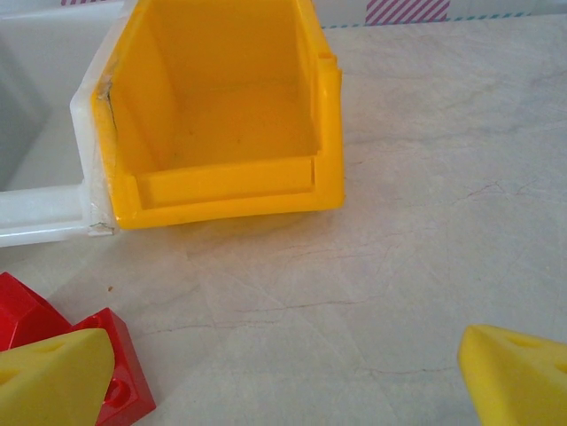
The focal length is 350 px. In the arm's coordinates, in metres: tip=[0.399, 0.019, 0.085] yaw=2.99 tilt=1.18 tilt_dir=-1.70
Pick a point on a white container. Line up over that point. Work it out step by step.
White container: at (54, 197)
Where the gripper would land: (296, 409)
Error right in the image ≈ -0.122 m
Error up in the image ≈ 0.092 m
Image right, in the arm's axes = (cos(yaw), sin(yaw)) = (cos(2.99), sin(2.99)) = (-0.989, 0.151)
Image up, in the arm's axes = (-sin(yaw), cos(yaw)) = (-0.151, -0.989)
Move = error right * image right + error up * image up = -0.122 * (-0.989, 0.151) + 0.092 * (-0.151, -0.989) = (0.107, -0.109) m
Target = tip + move = (0.399, 0.019) + (0.107, -0.109) = (0.506, -0.090) m
Length of the move = sqrt(0.107^2 + (-0.109)^2) = 0.153 m
Lined up already (within 0.02 m)? 0.153 >= 0.02, so no
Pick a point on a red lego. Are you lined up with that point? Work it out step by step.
Red lego: at (30, 319)
Where the gripper would land: (296, 409)
Error right in the image ≈ -0.116 m
Error up in the image ≈ 0.031 m
Image right, in the arm's axes = (cos(yaw), sin(yaw)) = (cos(2.99), sin(2.99)) = (-0.989, 0.151)
Image up, in the arm's axes = (-sin(yaw), cos(yaw)) = (-0.151, -0.989)
Move = error right * image right + error up * image up = -0.116 * (-0.989, 0.151) + 0.031 * (-0.151, -0.989) = (0.110, -0.048) m
Target = tip + move = (0.399, 0.019) + (0.110, -0.048) = (0.509, -0.029) m
Length of the move = sqrt(0.110^2 + (-0.048)^2) = 0.120 m
Lined up (within 0.02 m)? 0.120 >= 0.02, so no
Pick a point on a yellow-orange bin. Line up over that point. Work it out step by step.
Yellow-orange bin: at (215, 101)
Where the gripper would land: (296, 409)
Error right in the image ≈ -0.059 m
Error up in the image ≈ 0.229 m
Image right, in the arm's axes = (cos(yaw), sin(yaw)) = (cos(2.99), sin(2.99)) = (-0.989, 0.151)
Image up, in the arm's axes = (-sin(yaw), cos(yaw)) = (-0.151, -0.989)
Move = error right * image right + error up * image up = -0.059 * (-0.989, 0.151) + 0.229 * (-0.151, -0.989) = (0.024, -0.235) m
Target = tip + move = (0.399, 0.019) + (0.024, -0.235) = (0.423, -0.216) m
Length of the move = sqrt(0.024^2 + (-0.235)^2) = 0.236 m
Lined up already (within 0.02 m)? 0.236 >= 0.02, so no
